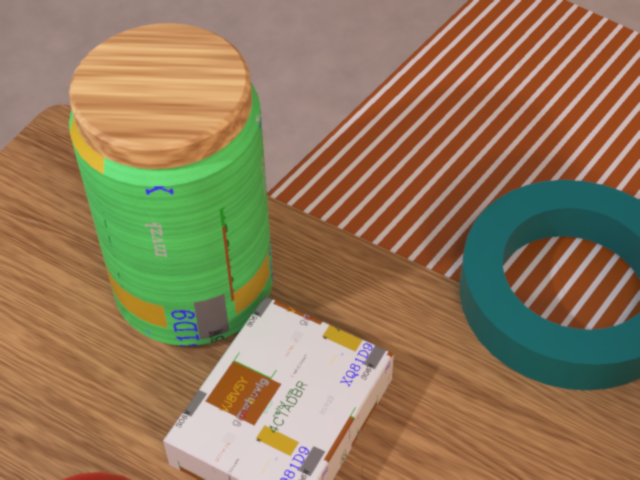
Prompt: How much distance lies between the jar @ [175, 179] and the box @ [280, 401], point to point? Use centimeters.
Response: About 12.0cm

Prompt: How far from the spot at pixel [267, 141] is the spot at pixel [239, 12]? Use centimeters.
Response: About 32.9cm

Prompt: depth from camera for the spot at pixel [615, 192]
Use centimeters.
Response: About 59.1cm

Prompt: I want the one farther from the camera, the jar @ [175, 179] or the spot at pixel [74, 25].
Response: The spot at pixel [74, 25]

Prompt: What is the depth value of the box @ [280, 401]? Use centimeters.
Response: About 51.4cm

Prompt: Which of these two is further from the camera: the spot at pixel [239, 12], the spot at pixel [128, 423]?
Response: The spot at pixel [239, 12]

